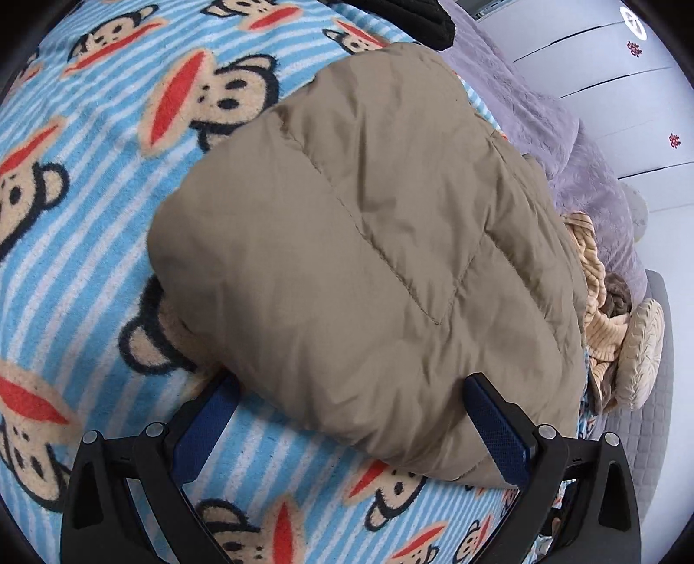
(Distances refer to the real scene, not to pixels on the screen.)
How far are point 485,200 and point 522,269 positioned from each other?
0.042 metres

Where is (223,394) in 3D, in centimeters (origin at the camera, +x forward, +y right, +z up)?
(8.9, -4.8, -3.8)

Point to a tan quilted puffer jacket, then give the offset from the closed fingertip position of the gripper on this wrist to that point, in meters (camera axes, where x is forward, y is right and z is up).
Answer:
(360, 243), offset (-0.043, 0.004, 0.052)

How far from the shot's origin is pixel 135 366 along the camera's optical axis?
2.96 inches

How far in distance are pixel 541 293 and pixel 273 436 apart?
0.163 m

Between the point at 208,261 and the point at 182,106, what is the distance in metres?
0.098

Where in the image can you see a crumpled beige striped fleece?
[594,277]

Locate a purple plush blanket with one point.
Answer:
(563, 143)

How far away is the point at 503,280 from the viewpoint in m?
0.120

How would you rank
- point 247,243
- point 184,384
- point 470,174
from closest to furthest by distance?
1. point 247,243
2. point 184,384
3. point 470,174

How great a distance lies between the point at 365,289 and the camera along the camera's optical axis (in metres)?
0.086

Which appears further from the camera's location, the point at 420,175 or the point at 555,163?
the point at 555,163

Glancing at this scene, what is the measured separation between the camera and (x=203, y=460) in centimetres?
6.9

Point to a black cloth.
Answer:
(416, 18)

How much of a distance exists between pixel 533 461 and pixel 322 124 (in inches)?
4.86

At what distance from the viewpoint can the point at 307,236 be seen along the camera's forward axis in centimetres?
7.2

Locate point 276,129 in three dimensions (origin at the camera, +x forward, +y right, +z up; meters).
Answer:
(0.068, -0.022, 0.051)

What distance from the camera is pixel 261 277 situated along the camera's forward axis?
0.208ft

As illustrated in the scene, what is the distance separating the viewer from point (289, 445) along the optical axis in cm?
11.0

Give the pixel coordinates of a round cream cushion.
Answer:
(643,348)

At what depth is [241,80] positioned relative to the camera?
98mm

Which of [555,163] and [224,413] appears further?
[555,163]
